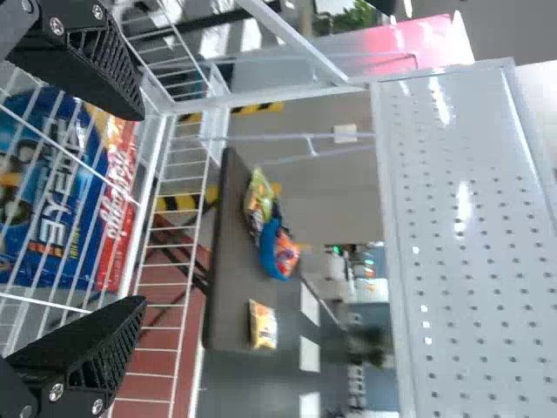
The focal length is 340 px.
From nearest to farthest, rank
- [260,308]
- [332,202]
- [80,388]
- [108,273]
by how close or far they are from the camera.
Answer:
[80,388]
[108,273]
[260,308]
[332,202]

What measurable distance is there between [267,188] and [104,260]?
4.019 feet

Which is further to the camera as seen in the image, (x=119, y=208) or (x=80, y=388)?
(x=119, y=208)

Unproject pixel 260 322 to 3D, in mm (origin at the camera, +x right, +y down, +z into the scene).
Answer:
(-89, 476, 1407)

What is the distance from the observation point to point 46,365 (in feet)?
0.33

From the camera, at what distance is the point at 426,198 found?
1.322ft

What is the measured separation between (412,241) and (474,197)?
3.49 inches

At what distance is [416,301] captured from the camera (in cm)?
35.9

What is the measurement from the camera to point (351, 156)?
72.11 inches

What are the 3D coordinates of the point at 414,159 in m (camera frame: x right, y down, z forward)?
(0.165, -0.059, 0.428)

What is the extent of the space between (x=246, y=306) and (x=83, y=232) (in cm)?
102.0

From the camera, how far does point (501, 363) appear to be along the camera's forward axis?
12.57 inches

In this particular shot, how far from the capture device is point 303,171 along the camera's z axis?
1.89 meters

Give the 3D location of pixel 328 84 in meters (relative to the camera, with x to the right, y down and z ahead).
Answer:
(0.069, -0.183, 0.513)

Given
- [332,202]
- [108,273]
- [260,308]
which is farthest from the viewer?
[332,202]

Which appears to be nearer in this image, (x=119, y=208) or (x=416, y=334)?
(x=416, y=334)

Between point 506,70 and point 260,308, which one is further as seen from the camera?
point 260,308

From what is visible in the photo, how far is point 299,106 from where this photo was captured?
2.06 meters

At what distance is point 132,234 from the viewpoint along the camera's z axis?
48.7cm

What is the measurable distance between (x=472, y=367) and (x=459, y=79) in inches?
14.28

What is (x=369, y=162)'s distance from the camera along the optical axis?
1788mm

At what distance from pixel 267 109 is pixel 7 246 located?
1876 millimetres

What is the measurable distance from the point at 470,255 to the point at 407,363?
0.13 metres
